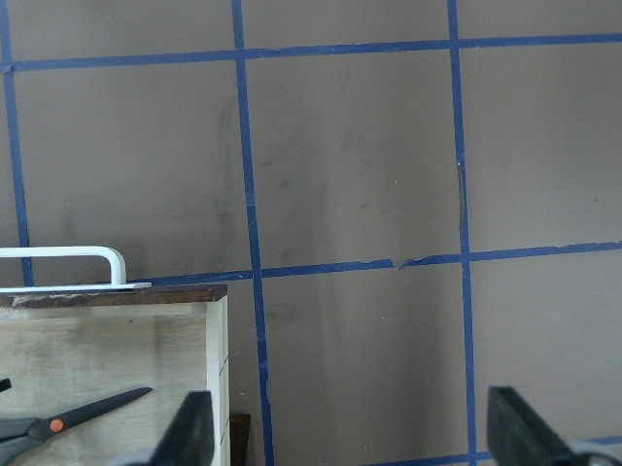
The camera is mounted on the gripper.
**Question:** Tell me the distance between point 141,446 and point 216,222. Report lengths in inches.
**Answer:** 9.0in

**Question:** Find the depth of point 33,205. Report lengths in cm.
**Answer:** 48.3cm

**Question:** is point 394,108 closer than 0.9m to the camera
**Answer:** Yep

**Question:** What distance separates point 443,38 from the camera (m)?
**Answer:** 0.504m

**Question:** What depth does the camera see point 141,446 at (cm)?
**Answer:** 37.7cm

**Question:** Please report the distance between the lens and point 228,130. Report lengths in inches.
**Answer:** 19.4in

